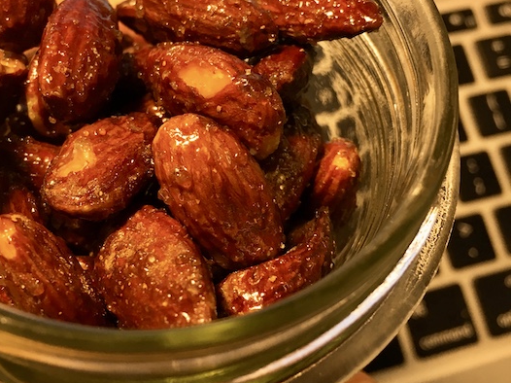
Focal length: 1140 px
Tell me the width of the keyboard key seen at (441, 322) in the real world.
2.0 cm
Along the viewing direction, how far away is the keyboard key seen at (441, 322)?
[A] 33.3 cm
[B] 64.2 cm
A
